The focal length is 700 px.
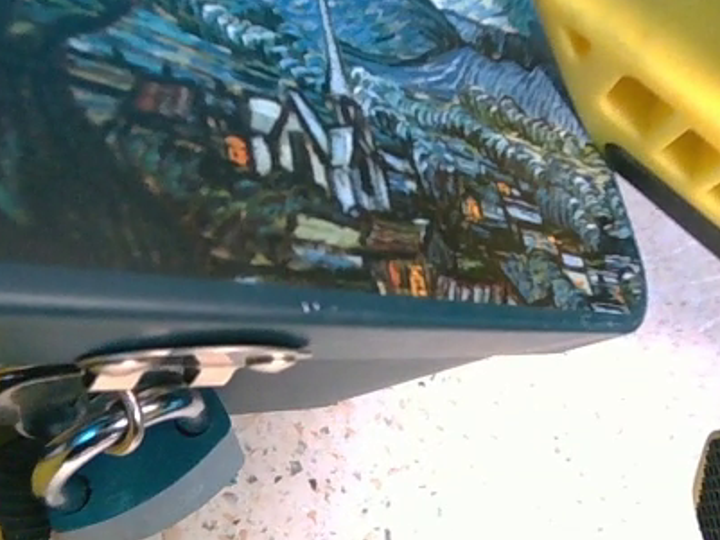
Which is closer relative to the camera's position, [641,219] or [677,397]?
[677,397]

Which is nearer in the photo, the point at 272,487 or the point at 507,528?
the point at 272,487

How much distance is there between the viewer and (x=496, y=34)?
112 millimetres

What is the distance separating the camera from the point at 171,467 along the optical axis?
97 mm

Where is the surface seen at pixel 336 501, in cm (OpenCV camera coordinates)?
(-0.5, 5.0, 15.7)

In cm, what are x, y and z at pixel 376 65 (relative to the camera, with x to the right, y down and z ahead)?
(0.2, -2.6, 8.7)

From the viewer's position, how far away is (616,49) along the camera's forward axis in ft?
0.351

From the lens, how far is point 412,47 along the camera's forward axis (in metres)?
0.093

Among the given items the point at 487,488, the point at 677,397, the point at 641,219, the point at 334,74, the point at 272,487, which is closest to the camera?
the point at 334,74

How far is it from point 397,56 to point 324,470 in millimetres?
99

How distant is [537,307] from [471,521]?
0.112 m

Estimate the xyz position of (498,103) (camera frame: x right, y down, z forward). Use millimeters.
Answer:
(21, -26, 105)

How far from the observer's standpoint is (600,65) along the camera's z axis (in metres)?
0.110

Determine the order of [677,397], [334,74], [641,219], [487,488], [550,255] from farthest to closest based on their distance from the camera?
[641,219] > [677,397] > [487,488] > [550,255] > [334,74]

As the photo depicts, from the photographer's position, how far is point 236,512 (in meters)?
0.138

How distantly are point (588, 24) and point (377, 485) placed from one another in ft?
0.368

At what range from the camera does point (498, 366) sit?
22.2 centimetres

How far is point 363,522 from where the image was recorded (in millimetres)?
161

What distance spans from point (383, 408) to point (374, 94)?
0.109 meters

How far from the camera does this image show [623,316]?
4.34 inches

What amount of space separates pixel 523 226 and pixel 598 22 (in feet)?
0.122

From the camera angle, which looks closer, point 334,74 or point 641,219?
point 334,74
